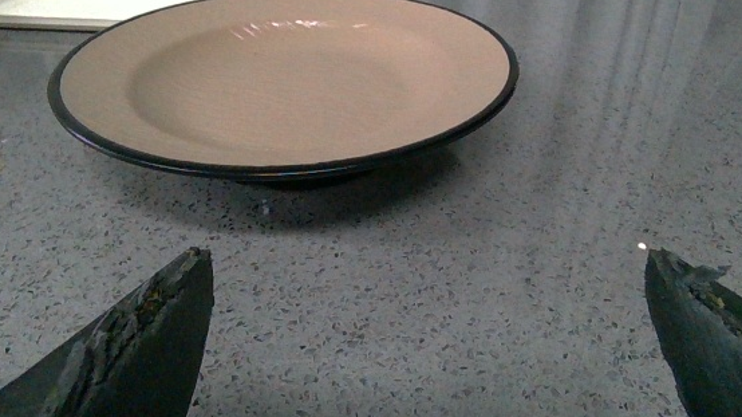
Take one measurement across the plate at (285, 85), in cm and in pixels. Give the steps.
Actual span ≈ 20.4 cm
Edges: (50, 99), (517, 73)
Span in the image = √((517 − 50)² + (99 − 73)²) = 468 px
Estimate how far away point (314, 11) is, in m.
0.351
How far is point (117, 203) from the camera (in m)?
0.243
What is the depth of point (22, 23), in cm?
45.4
